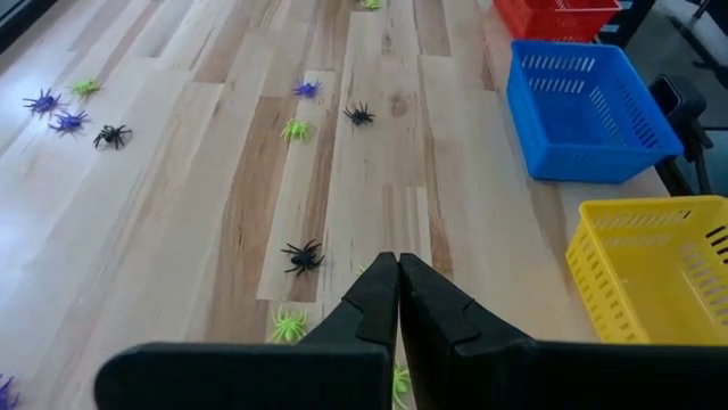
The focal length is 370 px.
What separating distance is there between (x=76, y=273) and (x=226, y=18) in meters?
0.378

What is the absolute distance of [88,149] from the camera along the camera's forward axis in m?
0.353

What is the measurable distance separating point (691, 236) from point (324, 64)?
0.394 metres

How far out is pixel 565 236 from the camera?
311 mm

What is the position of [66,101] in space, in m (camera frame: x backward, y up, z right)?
(-0.393, 0.115, -0.324)

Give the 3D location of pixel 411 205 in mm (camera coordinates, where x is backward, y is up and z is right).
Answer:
(-326, 3, 39)

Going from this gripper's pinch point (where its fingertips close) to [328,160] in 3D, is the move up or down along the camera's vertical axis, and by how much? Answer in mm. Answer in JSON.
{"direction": "up", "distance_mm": 65}

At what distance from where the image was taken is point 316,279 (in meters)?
0.284

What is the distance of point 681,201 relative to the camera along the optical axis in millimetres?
265

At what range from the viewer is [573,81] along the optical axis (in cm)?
40.5

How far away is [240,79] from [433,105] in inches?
8.77

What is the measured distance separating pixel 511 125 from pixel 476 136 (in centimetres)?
4.4

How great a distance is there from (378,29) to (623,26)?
546mm

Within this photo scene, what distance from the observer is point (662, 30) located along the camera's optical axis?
2242 mm

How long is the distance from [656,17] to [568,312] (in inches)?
116.79

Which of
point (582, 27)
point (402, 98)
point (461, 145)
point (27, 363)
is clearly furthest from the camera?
point (582, 27)

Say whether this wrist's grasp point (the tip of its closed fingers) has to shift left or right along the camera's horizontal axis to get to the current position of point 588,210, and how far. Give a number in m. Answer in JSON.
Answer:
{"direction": "right", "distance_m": 0.148}

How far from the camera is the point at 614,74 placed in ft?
1.226

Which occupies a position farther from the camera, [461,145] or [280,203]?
[461,145]

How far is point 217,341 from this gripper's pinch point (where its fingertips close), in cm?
19.9

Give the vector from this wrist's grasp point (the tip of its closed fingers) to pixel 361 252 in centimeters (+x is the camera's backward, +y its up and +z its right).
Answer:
(-18.9, -1.6, -1.5)

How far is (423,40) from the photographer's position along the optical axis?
480 mm

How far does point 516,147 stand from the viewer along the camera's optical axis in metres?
0.371

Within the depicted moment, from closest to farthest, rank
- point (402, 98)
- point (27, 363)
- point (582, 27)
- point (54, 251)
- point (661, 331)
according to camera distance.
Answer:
point (27, 363)
point (661, 331)
point (54, 251)
point (402, 98)
point (582, 27)

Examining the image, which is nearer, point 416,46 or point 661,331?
point 661,331

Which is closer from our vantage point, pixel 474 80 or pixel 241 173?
pixel 241 173

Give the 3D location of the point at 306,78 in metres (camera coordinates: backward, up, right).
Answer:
(-0.426, 0.151, -0.070)
